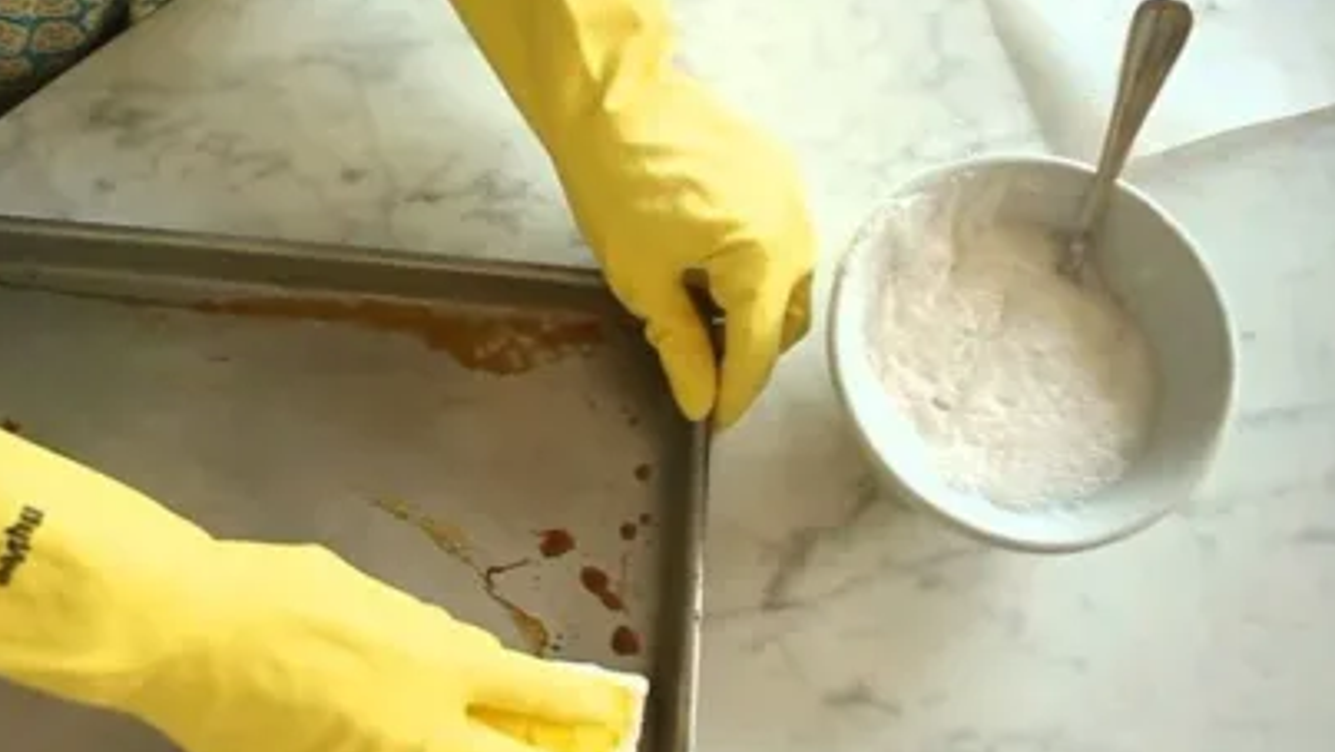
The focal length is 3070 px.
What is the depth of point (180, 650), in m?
1.091
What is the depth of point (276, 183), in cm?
120.7
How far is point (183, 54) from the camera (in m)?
1.223
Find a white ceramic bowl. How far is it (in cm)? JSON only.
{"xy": [1151, 303], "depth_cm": 114.9}
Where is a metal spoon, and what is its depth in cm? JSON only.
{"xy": [1127, 114], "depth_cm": 113.2}
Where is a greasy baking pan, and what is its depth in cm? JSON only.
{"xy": [246, 445], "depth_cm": 117.8}
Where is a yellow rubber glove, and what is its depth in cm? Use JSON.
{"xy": [193, 641], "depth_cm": 109.1}
